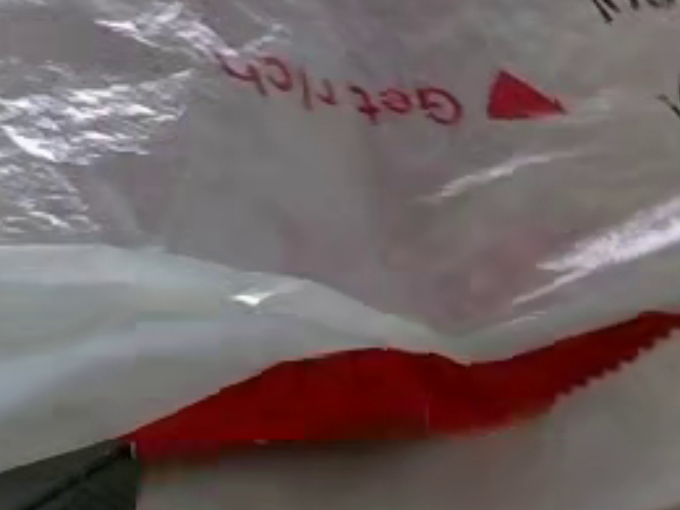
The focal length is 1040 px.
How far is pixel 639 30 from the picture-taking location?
166 millimetres

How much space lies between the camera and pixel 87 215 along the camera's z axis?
0.141 meters

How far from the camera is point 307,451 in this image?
0.466 ft

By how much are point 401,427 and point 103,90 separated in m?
0.066

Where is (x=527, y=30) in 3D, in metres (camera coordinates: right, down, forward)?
(0.030, -0.036, 0.170)

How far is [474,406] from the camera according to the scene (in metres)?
0.140

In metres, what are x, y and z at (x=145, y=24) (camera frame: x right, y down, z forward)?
(-0.029, -0.034, 0.164)

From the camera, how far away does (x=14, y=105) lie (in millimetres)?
154

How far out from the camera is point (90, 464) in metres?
0.087

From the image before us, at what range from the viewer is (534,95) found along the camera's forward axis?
0.163 m

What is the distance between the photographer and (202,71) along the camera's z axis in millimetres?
160

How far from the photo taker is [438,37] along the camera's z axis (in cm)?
17.0

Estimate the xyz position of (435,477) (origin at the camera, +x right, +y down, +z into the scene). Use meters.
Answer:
(0.013, 0.031, 0.140)
